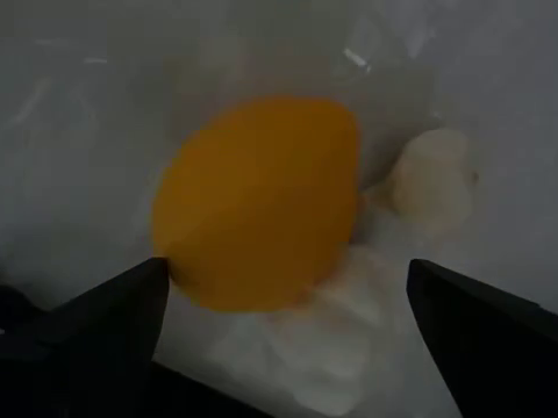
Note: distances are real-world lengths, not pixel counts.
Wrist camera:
The point at (26, 157) and the point at (14, 163): distance? Reply in plain English.
Close to 0.6 cm.
The orange fruit at (256, 203) and the point at (526, 294): distance? Reply in plain English.
Close to 14.3 cm.
The point at (57, 220) and the point at (407, 328): distance? Reply in plain English.
Close to 16.4 cm.
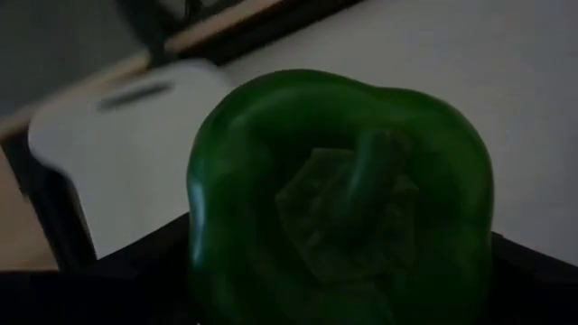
The point at (116, 173) and the green bell pepper at (339, 208): distance? Reply in plain English.
Close to 19.3 cm.
The point at (255, 23) and the point at (23, 17): distance? Reply in plain English.
Close to 21.8 cm.
The point at (383, 64) and the point at (247, 38): distance? Reply in plain English.
Close to 11.3 cm.
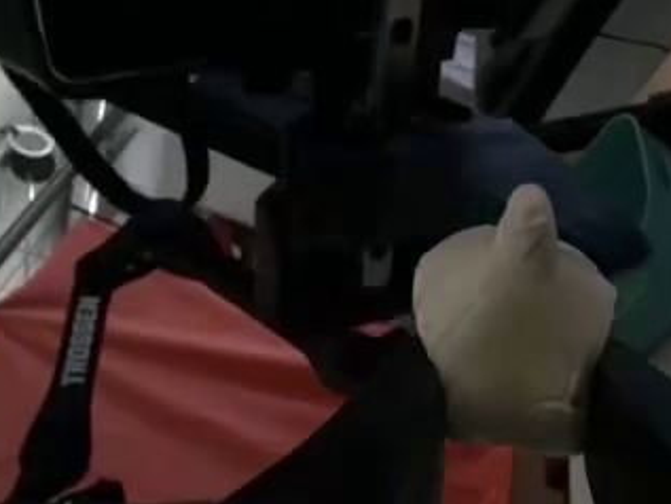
The garlic bulb at (506, 320) and the point at (506, 64): distance? Reply in plain English.
Close to 86.7 cm.
The point at (445, 295) and the point at (28, 166): distance? Reply in plain English.
Close to 389.5 cm.
The point at (581, 64) and the point at (506, 418): distance? Reply in plain English.
Close to 84.5 cm.
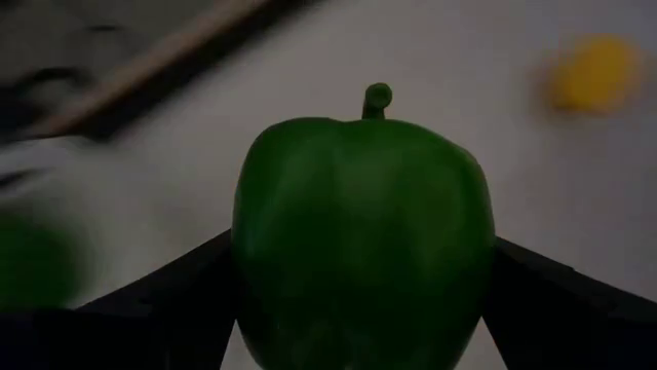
The point at (230, 36) and the green pepper at (361, 242): distance? Reply in plain English.
Close to 26.9 cm.
The point at (513, 120) and the point at (601, 134): distance? Reply in plain English.
Close to 8.3 cm.
The point at (207, 106) and the point at (275, 221): distance? Reply in plain English.
Close to 23.5 cm.
